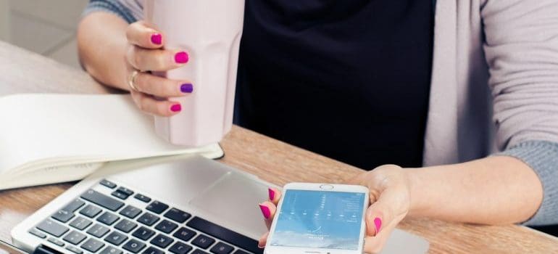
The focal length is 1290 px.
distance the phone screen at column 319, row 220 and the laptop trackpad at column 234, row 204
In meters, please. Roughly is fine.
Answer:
about 0.13 meters
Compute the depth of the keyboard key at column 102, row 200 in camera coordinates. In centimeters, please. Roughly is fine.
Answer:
about 109 centimeters
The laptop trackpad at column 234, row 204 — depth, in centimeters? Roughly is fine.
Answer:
about 110 centimeters
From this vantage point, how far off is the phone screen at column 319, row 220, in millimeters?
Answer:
about 988 millimeters
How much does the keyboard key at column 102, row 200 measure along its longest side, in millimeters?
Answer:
about 34 millimeters
